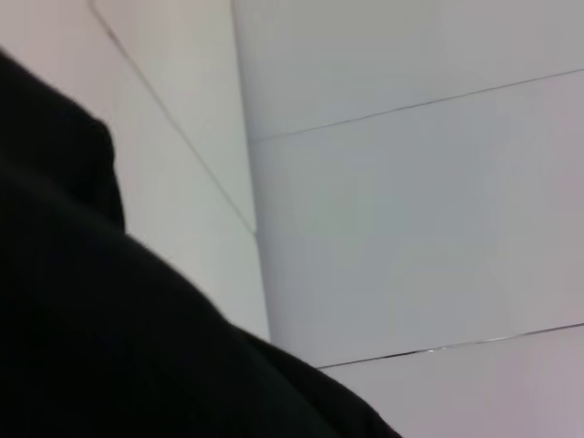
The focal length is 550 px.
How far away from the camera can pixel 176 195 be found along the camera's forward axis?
0.474m

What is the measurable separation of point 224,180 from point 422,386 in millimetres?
378

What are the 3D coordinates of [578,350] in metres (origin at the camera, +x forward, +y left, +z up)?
(0.725, -0.377, -0.166)

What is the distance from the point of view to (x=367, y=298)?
2.575ft

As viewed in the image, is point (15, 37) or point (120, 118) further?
point (120, 118)

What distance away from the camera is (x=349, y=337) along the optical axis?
77.5 centimetres

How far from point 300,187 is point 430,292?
24.3 cm

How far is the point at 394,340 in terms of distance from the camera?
30.05 inches

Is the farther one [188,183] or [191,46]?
[191,46]

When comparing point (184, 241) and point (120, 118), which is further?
point (184, 241)

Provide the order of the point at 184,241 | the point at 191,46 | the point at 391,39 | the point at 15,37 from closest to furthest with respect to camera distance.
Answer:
1. the point at 15,37
2. the point at 184,241
3. the point at 191,46
4. the point at 391,39

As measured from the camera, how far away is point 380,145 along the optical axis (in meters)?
0.840

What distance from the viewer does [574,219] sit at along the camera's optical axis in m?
0.767

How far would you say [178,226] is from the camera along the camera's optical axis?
464 mm

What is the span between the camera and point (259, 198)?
84.9 cm

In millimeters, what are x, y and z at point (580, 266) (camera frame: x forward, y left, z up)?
(750, -394, -60)

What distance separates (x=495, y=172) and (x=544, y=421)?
13.24 inches

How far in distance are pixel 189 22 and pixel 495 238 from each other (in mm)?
493

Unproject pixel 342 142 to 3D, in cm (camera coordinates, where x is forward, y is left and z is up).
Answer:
(85.0, -8.7, 12.2)

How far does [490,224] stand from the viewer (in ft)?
2.572

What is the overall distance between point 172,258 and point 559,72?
26.38 inches

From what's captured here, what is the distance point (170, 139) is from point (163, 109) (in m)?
0.026

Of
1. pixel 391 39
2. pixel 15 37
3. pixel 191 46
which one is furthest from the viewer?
pixel 391 39
